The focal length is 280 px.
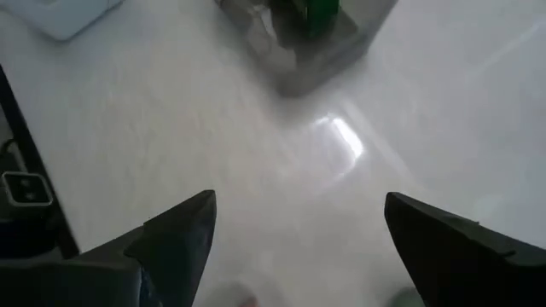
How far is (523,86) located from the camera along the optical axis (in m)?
0.291

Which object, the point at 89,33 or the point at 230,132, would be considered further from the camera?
the point at 89,33

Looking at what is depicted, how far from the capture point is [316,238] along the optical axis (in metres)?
0.289

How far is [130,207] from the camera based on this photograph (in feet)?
1.062

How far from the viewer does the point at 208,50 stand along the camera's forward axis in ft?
1.161

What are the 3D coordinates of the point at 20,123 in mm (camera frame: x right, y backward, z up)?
(-334, -358, 42)

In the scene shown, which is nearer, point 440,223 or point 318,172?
point 440,223

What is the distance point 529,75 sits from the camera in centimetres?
29.2

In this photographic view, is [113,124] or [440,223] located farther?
[113,124]

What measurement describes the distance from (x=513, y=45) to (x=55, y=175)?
1.838ft

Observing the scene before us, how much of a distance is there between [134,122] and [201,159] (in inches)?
4.12

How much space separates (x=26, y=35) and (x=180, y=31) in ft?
0.788

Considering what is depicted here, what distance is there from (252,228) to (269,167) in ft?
0.226

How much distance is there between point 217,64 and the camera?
1.142ft

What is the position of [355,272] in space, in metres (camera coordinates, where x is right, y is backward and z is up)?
(0.082, -0.277, -0.119)

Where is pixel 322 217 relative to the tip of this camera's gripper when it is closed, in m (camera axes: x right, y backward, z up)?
(0.041, -0.183, -0.047)

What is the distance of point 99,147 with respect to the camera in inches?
13.58

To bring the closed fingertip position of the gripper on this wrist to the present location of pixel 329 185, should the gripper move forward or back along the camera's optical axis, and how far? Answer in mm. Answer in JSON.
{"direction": "forward", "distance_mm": 189}

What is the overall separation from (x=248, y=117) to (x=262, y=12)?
14.3 cm

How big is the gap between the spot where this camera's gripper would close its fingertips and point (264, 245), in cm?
20.2

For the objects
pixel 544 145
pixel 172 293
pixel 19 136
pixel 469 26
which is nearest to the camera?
pixel 172 293

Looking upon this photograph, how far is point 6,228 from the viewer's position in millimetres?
303

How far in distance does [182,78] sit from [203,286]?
24.8cm

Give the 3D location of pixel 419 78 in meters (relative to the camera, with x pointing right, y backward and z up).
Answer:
(0.164, -0.309, 0.087)

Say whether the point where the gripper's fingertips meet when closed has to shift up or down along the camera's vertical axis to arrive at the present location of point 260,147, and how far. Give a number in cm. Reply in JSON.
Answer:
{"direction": "up", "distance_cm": 2.7}

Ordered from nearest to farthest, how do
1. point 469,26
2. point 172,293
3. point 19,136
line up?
1. point 172,293
2. point 469,26
3. point 19,136

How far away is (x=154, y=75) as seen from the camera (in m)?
0.357
